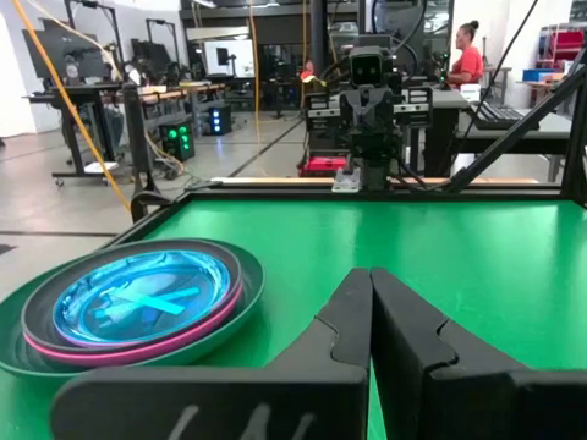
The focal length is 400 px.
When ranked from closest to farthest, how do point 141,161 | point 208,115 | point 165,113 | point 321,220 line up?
point 321,220 < point 141,161 < point 165,113 < point 208,115

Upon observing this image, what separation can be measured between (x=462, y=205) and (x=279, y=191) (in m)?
0.360

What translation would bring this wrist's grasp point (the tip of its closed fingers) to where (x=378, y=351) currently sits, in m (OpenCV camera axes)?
(-0.002, 0.009, -0.021)

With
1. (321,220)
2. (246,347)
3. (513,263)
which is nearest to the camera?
(246,347)

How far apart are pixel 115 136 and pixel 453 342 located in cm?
452.3

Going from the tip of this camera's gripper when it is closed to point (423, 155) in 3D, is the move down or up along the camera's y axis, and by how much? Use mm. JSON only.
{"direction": "up", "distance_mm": 206}

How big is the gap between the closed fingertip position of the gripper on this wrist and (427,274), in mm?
401

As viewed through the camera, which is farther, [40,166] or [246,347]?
[40,166]

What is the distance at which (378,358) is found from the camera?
0.287 ft

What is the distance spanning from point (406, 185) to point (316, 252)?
0.313 meters

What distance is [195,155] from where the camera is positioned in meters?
4.607

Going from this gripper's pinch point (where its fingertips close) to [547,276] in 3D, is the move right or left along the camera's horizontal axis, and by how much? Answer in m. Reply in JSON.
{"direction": "right", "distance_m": 0.286}

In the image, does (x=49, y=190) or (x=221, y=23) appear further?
(x=221, y=23)

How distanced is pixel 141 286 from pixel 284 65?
4.838 metres

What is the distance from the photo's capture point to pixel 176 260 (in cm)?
46.0

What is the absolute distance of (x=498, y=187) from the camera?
77.6 centimetres

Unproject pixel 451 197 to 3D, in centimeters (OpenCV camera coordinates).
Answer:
(30.7, -4.4, 74.0)

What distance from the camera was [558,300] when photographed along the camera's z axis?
39.9 cm

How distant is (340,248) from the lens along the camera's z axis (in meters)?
0.570

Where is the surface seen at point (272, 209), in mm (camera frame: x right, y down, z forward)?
(-38, -20, 756)

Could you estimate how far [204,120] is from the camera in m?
5.220

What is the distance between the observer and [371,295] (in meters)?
0.086

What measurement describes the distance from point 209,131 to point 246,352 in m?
5.277

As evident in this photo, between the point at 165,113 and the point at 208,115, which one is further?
the point at 208,115

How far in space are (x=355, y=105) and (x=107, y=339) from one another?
409mm

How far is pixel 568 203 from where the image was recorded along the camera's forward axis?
683mm

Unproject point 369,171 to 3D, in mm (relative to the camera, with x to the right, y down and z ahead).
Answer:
(148, -93, 753)
